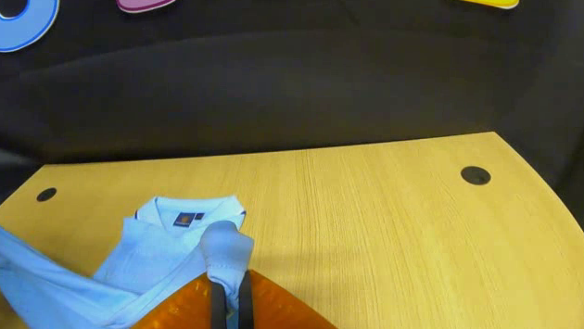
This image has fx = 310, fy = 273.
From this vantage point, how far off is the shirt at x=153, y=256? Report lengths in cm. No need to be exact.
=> approximately 33 cm
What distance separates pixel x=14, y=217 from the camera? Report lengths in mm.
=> approximately 392 mm
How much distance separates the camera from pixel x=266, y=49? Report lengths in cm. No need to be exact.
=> approximately 41 cm
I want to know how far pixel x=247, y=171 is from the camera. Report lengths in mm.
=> approximately 531 mm
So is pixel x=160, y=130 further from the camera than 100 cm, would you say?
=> no
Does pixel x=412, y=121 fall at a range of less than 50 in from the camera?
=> yes
